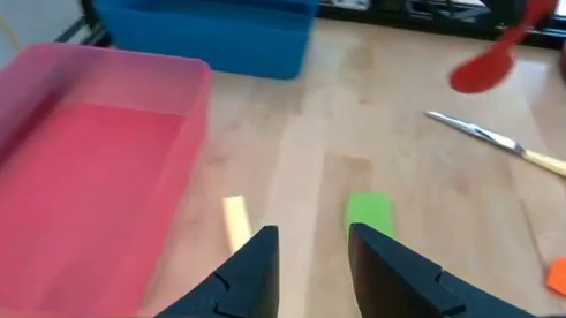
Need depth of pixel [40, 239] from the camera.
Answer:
29.2 cm.
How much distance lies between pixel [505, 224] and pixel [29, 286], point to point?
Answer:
39.1 cm.
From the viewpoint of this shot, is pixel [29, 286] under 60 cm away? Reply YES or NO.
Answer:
YES.
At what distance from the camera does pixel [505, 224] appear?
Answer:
33.1 cm.
